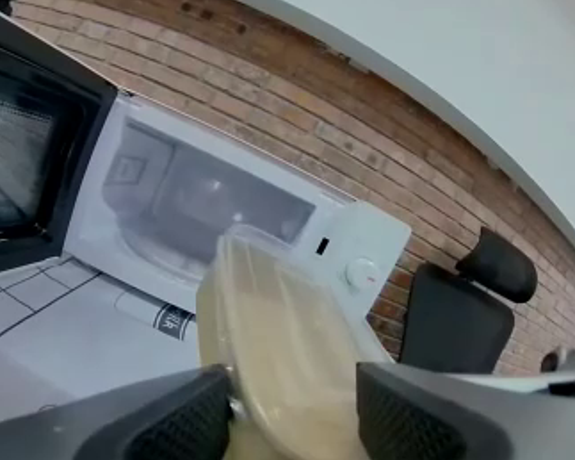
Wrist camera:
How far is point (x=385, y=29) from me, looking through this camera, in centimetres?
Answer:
61.1 cm
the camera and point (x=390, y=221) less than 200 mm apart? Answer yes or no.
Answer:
no
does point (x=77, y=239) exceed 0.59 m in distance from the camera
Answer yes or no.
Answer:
no
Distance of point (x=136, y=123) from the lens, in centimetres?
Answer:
31.4 cm
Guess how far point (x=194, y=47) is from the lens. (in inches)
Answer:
27.2 in
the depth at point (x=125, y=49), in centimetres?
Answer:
66.3 cm
